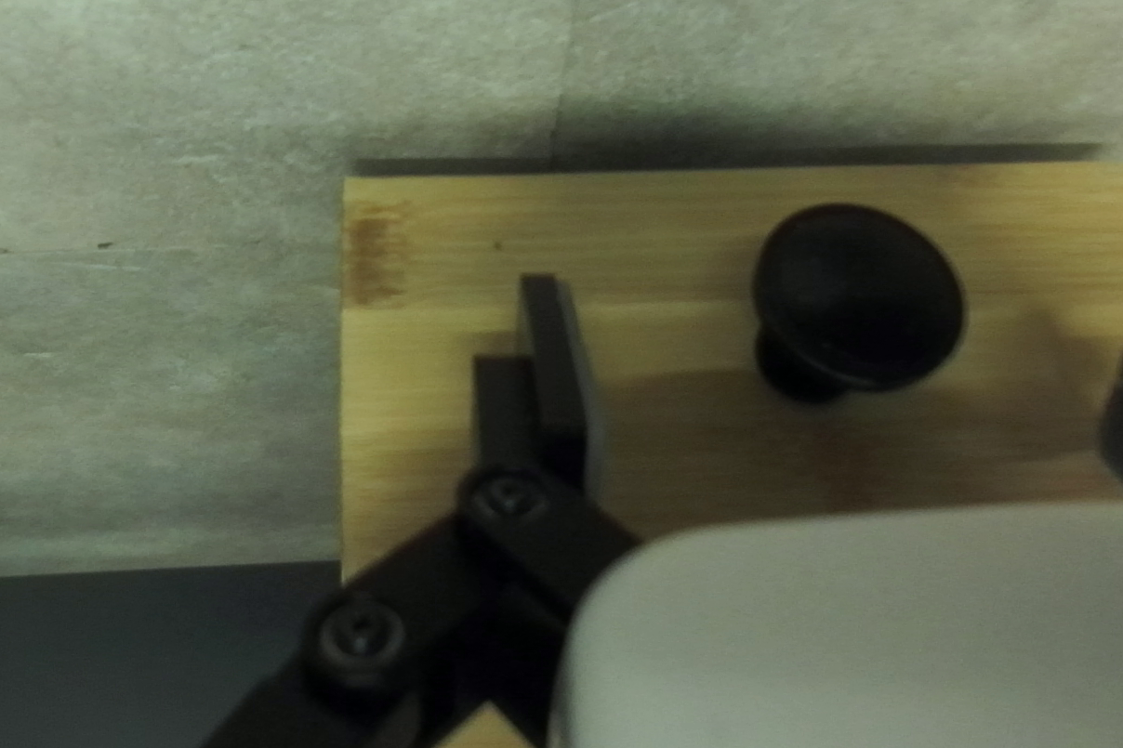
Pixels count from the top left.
* **the round black knob span across (m):** 0.033
* **the round black knob observed depth (m):** 0.159
